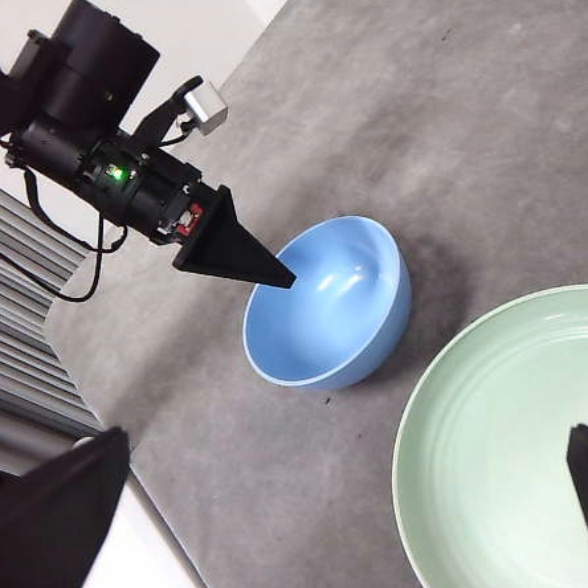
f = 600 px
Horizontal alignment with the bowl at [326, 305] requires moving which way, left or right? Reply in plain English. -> Going by the photo, left.
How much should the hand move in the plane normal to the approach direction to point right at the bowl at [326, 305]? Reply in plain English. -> It's 1.8 cm to the left and 10.2 cm down.
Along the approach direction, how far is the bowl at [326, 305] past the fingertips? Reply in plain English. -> 33.6 cm ahead.
